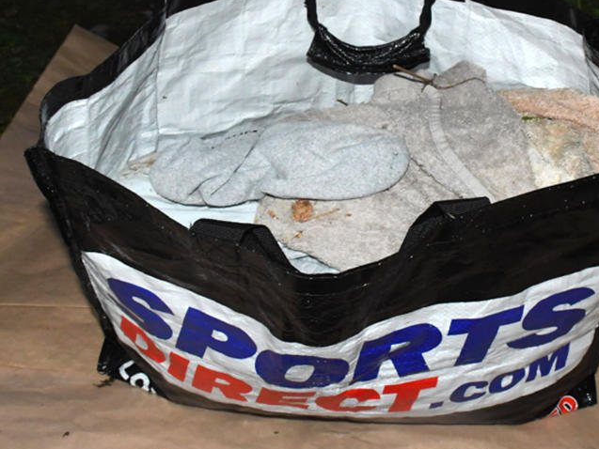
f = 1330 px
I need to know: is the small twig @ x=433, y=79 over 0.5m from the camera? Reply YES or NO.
YES
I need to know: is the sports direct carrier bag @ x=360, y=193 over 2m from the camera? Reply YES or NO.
NO
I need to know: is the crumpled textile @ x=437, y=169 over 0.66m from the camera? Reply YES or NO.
YES
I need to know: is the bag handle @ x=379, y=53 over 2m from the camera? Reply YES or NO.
NO
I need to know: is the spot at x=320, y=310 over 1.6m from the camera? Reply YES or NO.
NO
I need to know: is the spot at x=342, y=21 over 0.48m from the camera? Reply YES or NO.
YES
